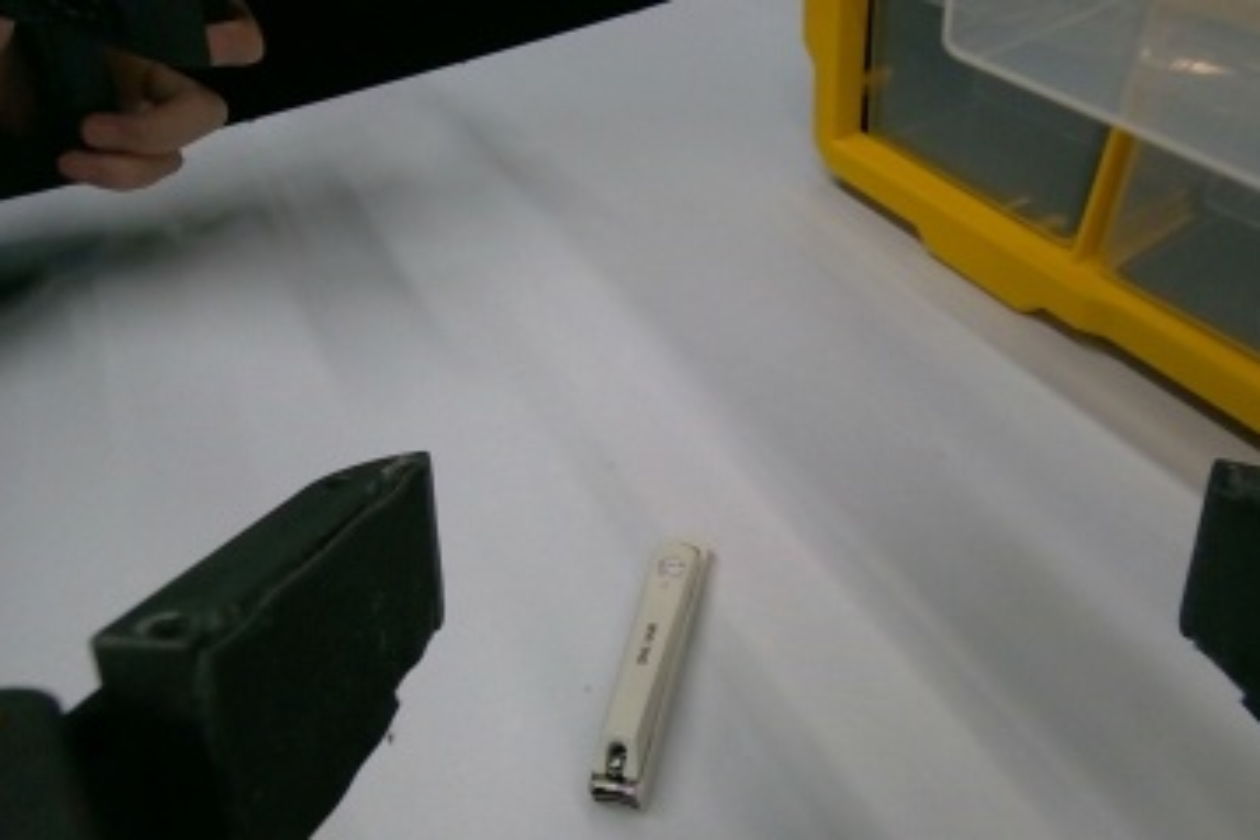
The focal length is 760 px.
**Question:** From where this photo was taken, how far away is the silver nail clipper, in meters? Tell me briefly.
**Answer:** I'd estimate 0.17 meters.

